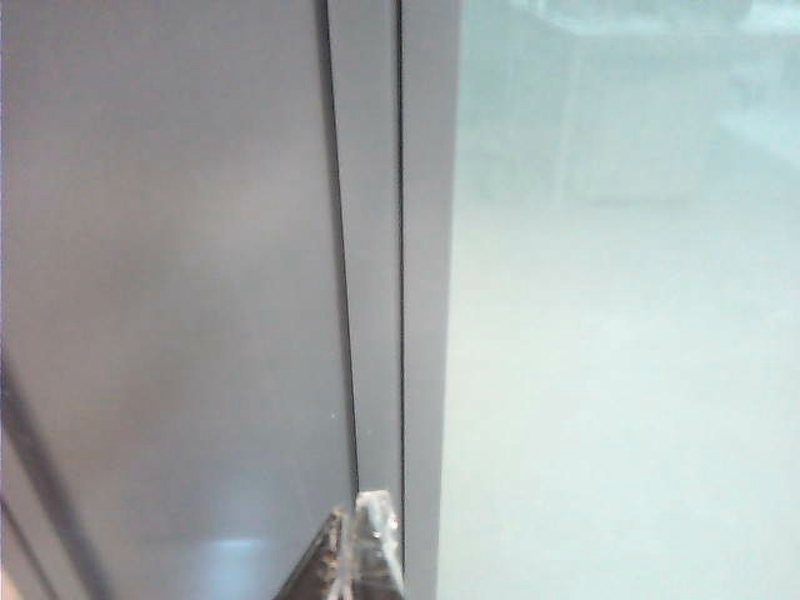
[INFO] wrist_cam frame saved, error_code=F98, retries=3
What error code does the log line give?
The error code is F98.
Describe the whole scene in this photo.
A smooth grey panel fills the left side, with grey vertical strips running down beside it. On the right is a pale, greenish, washed-out area that looks like glass. The tips of a gripper, which look partly clear or shiny, poke up from the bottom edge.
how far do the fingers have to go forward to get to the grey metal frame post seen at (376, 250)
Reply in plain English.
Only counting the approach direction, the grey metal frame post seen at (376, 250) is forward of the fingertip plane by 7 inches.
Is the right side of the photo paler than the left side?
Yes, the right side is clearly paler than the left.
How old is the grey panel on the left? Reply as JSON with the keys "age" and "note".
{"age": null, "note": "The photo does not show how old the grey panel is, so I can't tell."}
